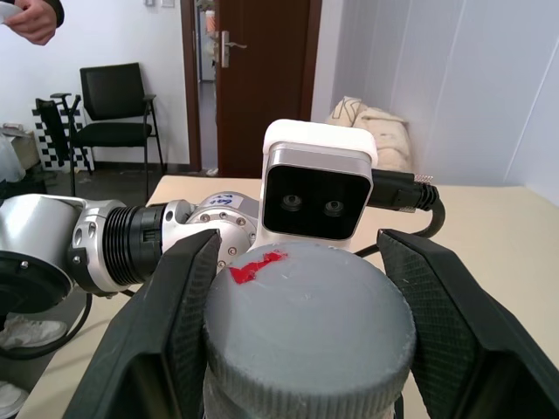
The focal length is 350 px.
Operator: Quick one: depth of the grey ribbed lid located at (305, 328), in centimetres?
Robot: 7.2
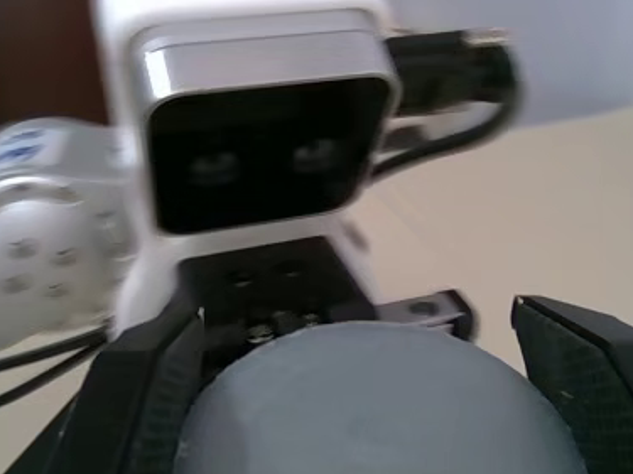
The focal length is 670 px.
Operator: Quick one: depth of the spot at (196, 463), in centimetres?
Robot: 7.5
